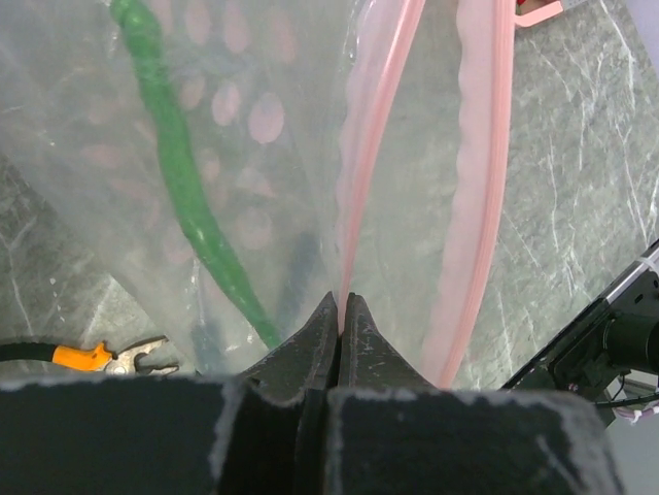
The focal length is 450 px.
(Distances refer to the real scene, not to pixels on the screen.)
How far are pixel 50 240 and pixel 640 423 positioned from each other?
652 mm

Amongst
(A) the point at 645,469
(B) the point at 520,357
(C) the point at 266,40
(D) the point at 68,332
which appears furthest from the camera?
(A) the point at 645,469

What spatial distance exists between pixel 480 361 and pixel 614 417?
0.205m

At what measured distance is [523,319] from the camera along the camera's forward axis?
470 mm

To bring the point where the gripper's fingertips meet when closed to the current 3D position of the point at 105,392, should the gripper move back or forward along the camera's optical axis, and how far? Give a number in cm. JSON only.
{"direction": "back", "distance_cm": 11.4}

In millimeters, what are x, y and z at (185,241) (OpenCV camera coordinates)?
(-117, -5, 375)

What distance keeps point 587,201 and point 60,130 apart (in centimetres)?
53.3

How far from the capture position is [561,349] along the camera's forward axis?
48.0 cm

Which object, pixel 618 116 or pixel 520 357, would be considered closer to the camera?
pixel 520 357

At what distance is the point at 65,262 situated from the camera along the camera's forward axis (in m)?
0.352

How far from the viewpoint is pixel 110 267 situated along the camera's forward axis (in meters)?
0.361

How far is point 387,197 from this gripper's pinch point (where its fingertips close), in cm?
25.0

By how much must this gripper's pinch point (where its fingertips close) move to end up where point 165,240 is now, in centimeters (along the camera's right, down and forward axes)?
(-13.9, -2.4, 22.3)

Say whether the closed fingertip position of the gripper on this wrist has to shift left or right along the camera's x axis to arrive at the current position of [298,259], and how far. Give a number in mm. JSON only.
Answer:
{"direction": "left", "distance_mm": 33}

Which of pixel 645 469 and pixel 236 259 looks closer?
pixel 236 259

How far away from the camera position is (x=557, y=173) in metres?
0.491

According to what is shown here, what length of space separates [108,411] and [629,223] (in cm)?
62.6

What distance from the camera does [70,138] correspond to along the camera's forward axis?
14.04 inches

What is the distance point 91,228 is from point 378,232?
8.99 inches

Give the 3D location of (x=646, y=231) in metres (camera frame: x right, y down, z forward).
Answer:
(0.403, -0.021, 0.530)

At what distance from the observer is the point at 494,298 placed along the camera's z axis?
0.460 m

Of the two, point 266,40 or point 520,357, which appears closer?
point 266,40

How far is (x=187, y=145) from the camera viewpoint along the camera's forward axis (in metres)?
0.374

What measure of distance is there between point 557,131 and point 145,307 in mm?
467

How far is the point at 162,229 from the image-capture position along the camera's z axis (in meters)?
0.372

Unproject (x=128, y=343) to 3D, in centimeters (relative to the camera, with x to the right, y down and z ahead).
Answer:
(-15.7, 7.6, 36.2)

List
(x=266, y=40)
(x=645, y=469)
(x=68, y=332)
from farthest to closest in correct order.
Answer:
(x=645, y=469)
(x=266, y=40)
(x=68, y=332)
